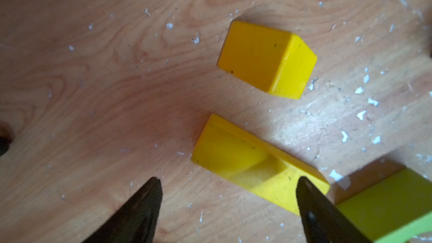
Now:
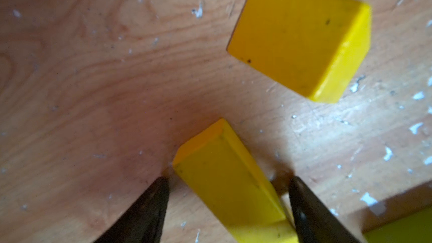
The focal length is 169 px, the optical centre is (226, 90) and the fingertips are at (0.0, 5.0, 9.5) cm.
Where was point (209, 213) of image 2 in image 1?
[210, 194]
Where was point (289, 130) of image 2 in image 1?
[267, 122]
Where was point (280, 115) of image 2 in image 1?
[259, 110]
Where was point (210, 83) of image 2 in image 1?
[206, 89]
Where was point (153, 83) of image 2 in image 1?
[165, 91]
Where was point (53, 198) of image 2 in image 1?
[86, 187]
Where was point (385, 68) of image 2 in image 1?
[331, 71]
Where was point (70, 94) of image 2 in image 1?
[104, 102]
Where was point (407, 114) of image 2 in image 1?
[353, 105]
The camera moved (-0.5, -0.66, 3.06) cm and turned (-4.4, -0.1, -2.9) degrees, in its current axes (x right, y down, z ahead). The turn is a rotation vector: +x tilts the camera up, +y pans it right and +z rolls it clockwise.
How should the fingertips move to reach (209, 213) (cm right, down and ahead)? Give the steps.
Same point in image 1: (210, 194)
Lens distortion: small
With the camera's turn undone = (210, 194) rotated by (4.4, 0.1, 2.9) degrees = (206, 176)
Parallax in y = 176 - 213 = -37 px
Pixels from centre = 176 - 90 = 86 px
Depth = (focal length * move down - pixels from centre * move ahead) / parallax = (169 * (-0.66) - 86 * 3.06) / (-37) = (-111.54 - 263.16) / (-37) = -374.7 / (-37) = 10.1 cm
Right of the camera ≈ -1.1 cm
Down from the camera ≈ 6.9 cm
Offset = (right, down, depth) - fingertips = (-1.1, 6.9, 10.1) - (0.0, 5.0, 9.5) = (-1.1, 1.9, 0.6) cm
Between the fingers? no
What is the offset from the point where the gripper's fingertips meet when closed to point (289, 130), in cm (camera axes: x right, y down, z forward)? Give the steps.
Same point in image 1: (267, 122)
Lens distortion: small
With the camera's turn undone = (267, 122) rotated by (4.4, 0.1, 2.9) degrees = (265, 111)
Parallax in x = 265 - 289 = -24 px
Pixels from centre = 265 - 226 = 39 px
Depth = (focal length * move right - pixels from centre * move ahead) / parallax = (169 * (-0.5) - 39 * 3.06) / (-24) = (-84.5 - 119.34) / (-24) = -203.84 / (-24) = 8.5 cm
Right of the camera = (x - centre x) * depth / focal length = (289 - 226) * 8.5 / 169 = 3.2 cm
Down from the camera = (y - centre y) * depth / focal length = (130 - 90) * 8.5 / 169 = 2.0 cm
Offset = (right, down, depth) - fingertips = (3.2, 2.0, 8.5) - (0.0, 5.0, 9.5) = (3.2, -3.0, -1.0) cm
Between the fingers? no
